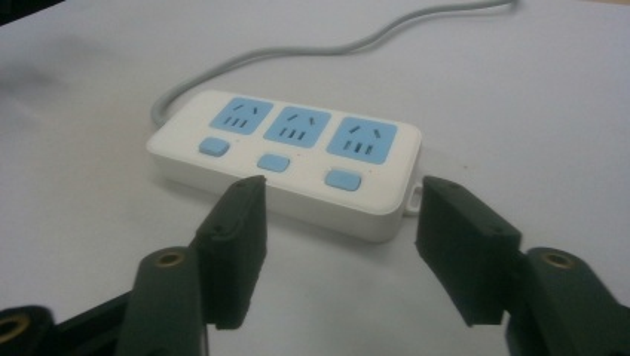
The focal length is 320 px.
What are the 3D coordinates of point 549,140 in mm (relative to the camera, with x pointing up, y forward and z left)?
(26, 215, -158)

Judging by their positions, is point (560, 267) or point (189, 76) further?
point (189, 76)

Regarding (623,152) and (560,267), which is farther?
(623,152)

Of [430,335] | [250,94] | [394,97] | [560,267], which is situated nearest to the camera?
[560,267]

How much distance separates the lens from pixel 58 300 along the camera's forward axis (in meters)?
0.173

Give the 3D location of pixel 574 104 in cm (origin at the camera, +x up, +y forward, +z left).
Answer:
(5.5, 23.5, -19.2)

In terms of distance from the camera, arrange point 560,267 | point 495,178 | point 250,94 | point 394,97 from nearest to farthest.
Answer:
1. point 560,267
2. point 495,178
3. point 394,97
4. point 250,94

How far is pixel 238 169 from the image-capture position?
18.2 centimetres

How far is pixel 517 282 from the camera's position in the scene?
0.069 meters

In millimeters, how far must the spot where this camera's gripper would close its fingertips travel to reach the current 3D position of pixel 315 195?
54

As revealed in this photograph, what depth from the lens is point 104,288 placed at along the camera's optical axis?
0.175 m

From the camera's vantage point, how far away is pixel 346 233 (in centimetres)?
17.8

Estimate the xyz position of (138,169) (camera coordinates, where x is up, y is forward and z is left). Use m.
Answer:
(0.007, 0.232, 0.126)

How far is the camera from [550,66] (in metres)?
0.267

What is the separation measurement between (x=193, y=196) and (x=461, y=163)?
0.175 metres

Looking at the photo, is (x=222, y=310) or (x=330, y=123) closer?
(x=222, y=310)

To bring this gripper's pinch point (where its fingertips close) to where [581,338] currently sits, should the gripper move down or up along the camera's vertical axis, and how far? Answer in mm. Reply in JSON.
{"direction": "down", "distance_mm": 16}

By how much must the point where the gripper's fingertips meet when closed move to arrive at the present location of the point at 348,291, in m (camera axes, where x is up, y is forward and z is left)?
(-0.049, 0.050, -0.008)

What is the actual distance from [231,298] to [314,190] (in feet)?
0.323

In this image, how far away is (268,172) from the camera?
178 millimetres

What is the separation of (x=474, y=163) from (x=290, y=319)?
0.149m

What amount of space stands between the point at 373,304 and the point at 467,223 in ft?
0.315

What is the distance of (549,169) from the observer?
200mm

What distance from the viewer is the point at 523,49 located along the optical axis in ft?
0.939

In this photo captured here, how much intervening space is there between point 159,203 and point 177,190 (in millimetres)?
14

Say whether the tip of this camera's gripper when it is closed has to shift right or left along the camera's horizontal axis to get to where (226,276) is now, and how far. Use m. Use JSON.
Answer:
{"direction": "left", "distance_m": 0.028}
